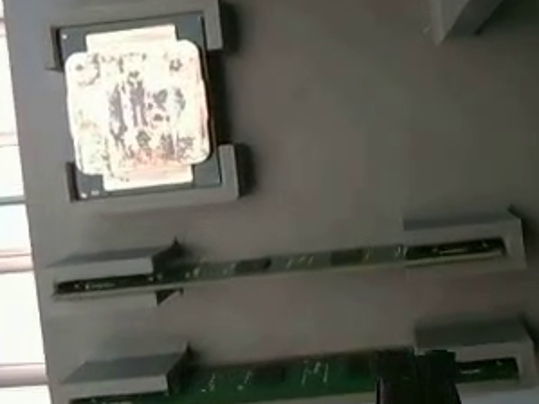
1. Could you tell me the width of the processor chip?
4.3 cm
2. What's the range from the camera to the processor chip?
21.8 cm
